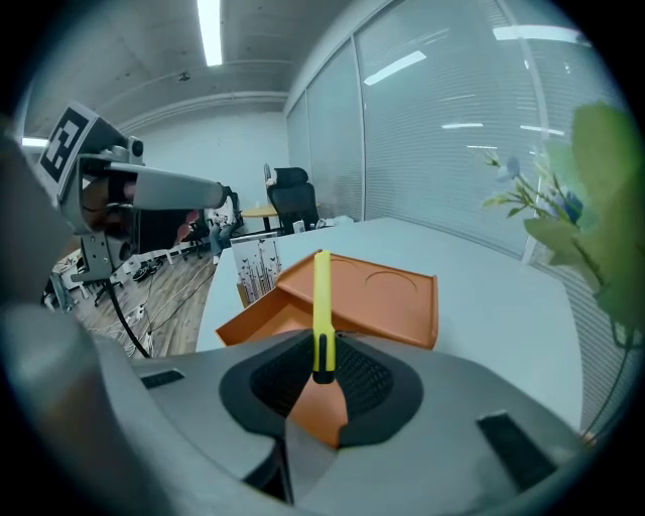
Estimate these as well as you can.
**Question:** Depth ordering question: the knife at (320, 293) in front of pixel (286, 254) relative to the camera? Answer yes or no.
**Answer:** yes

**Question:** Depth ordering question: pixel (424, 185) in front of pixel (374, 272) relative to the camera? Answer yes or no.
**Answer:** no

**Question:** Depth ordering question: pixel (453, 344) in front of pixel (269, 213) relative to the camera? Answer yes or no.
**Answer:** yes

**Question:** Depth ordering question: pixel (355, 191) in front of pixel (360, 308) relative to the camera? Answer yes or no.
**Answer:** no

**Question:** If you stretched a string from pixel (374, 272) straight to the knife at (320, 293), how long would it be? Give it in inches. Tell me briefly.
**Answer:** I'd say 6.7 inches.

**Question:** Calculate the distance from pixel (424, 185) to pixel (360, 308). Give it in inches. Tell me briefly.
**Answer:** Straight line: 34.3 inches.

